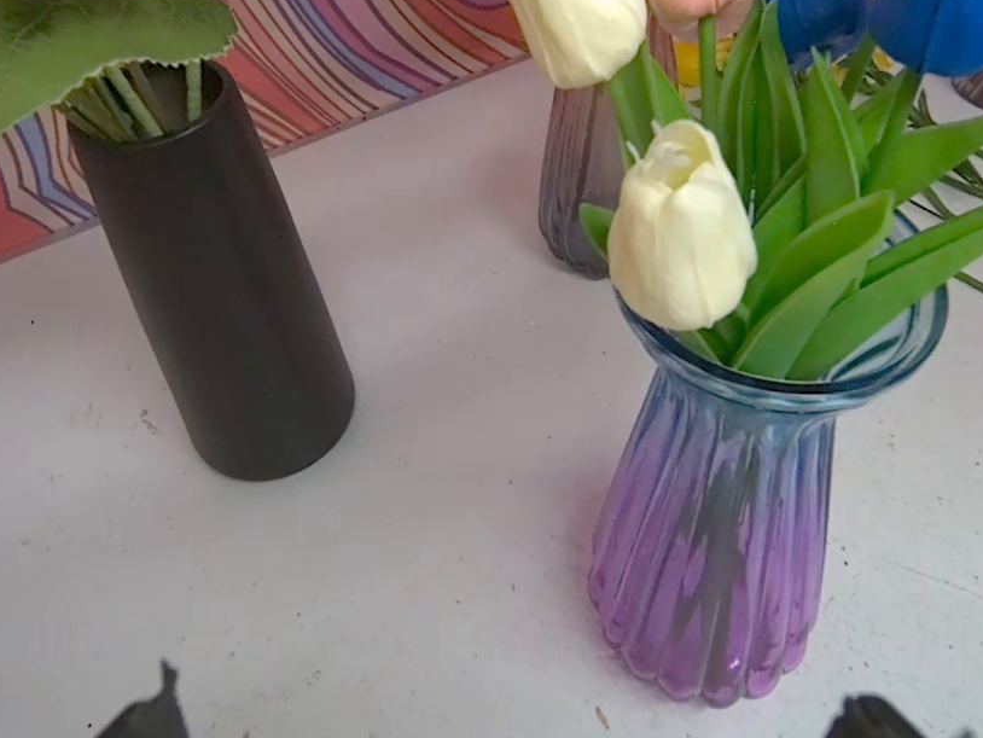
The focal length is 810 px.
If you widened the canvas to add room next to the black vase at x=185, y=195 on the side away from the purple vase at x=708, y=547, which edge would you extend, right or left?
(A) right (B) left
B
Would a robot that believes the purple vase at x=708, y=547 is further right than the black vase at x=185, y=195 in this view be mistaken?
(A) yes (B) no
B
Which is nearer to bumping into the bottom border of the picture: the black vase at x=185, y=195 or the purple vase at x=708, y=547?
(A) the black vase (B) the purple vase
B
